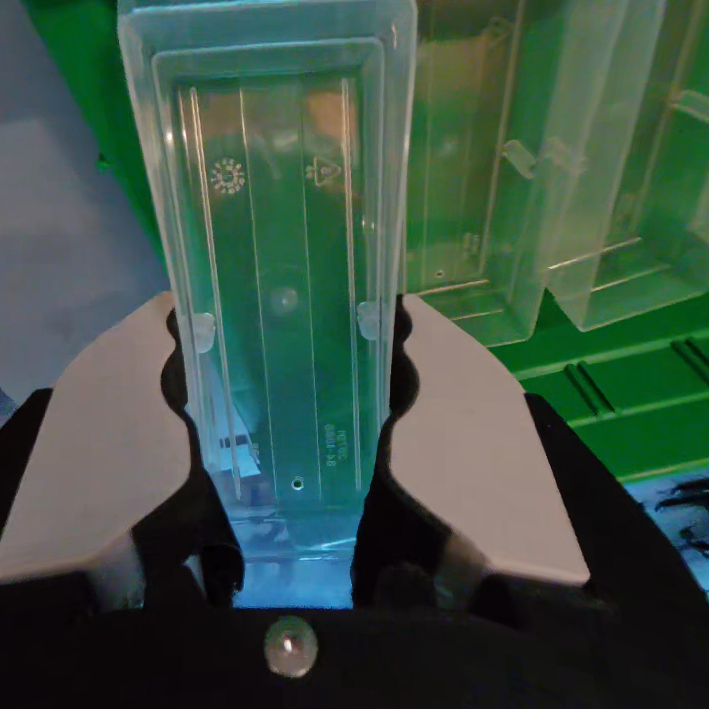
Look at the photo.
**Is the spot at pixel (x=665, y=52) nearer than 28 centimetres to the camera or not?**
yes

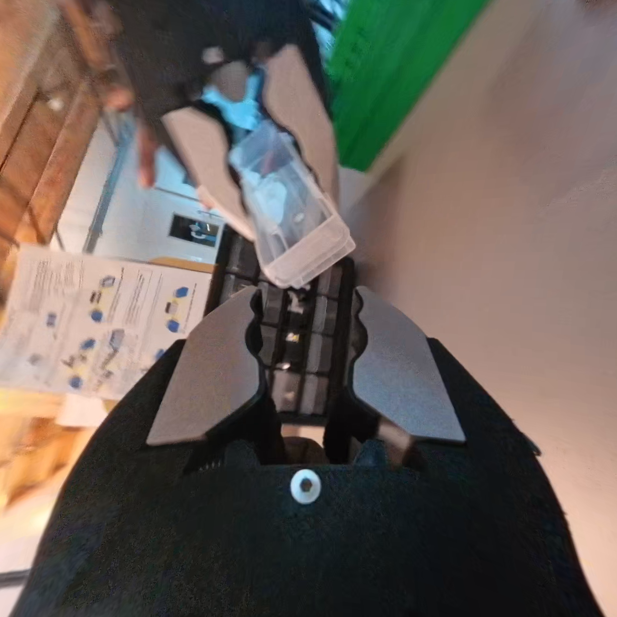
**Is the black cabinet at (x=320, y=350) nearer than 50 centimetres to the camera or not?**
yes

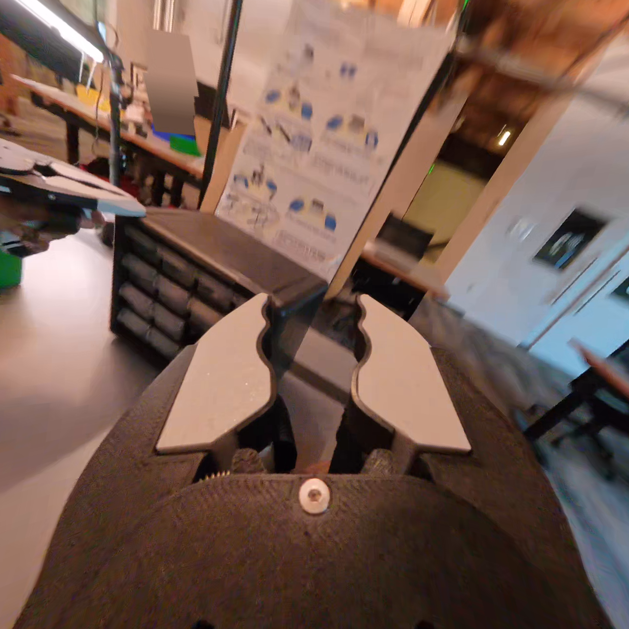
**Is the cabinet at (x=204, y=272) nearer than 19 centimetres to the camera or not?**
no

